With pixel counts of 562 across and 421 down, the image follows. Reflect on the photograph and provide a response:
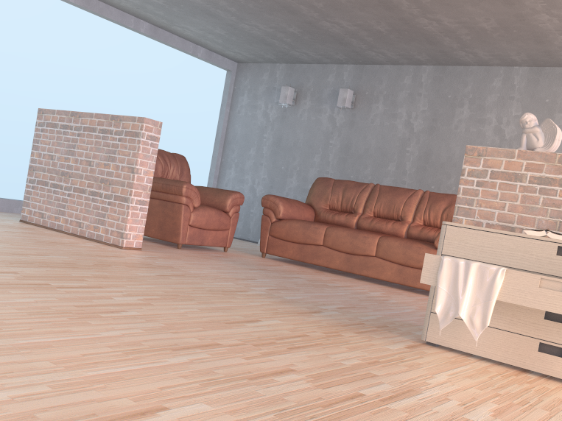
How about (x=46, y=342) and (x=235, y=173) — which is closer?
(x=46, y=342)

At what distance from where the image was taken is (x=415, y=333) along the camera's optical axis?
351cm

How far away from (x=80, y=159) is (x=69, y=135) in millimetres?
279

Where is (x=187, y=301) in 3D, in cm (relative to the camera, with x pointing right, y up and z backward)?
(-47, -45, -323)

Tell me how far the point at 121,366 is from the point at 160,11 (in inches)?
240

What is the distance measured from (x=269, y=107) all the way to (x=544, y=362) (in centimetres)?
656

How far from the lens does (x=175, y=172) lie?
6.70m

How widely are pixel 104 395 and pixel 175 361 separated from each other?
1.53ft

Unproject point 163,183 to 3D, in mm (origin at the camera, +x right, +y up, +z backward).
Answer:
(-1093, 249, -6017)

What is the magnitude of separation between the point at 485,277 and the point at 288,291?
1717mm

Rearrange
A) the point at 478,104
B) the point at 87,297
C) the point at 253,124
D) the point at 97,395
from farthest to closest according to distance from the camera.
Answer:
1. the point at 253,124
2. the point at 478,104
3. the point at 87,297
4. the point at 97,395

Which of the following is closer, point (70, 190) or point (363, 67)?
point (70, 190)

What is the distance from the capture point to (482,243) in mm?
3115

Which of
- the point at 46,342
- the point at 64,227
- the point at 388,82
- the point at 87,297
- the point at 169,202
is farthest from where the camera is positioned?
the point at 388,82

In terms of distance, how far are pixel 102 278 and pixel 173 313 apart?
78cm

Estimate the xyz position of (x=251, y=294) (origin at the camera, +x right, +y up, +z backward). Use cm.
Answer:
(-18, -50, -387)

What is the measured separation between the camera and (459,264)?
2.94 m

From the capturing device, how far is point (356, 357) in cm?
263

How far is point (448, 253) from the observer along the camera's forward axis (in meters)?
3.20

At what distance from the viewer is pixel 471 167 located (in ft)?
12.0

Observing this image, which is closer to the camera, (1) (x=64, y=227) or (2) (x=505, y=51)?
(1) (x=64, y=227)

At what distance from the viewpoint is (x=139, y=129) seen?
16.8 feet

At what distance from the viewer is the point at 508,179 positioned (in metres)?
3.53
